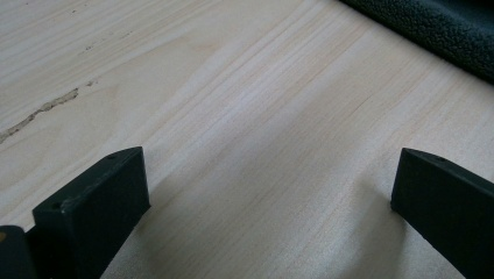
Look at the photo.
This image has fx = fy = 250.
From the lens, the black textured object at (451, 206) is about 7 centimeters away.
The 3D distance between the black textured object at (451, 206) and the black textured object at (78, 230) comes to 10 centimeters.
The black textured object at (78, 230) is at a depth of 6 centimeters.
